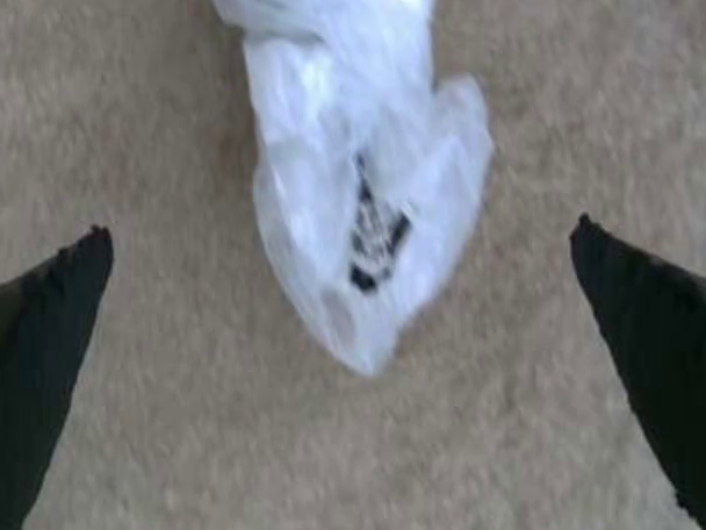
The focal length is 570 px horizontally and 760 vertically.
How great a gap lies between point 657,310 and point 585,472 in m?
0.134

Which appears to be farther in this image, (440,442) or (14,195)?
(440,442)

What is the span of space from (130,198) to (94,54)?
0.036 meters

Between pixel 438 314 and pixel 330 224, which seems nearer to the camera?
pixel 330 224

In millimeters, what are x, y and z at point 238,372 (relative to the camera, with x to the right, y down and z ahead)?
(-39, 28, 191)

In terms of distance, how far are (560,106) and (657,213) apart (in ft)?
0.162

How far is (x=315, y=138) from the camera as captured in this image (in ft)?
0.483

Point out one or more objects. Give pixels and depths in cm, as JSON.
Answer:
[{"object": "crumpled tissue", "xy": [346, 108], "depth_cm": 14.7}]

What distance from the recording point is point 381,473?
0.205 metres

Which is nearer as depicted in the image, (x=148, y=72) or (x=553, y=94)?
(x=148, y=72)

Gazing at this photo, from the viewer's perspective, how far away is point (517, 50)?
0.203 meters

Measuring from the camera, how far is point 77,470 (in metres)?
0.182

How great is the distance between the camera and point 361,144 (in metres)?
0.149

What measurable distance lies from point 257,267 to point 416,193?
0.206 ft

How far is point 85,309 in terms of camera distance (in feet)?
0.345

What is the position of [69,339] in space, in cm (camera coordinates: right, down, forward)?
(-5.1, 1.0, 9.8)

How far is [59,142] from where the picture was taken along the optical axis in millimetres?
173

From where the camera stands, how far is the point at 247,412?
0.632 feet
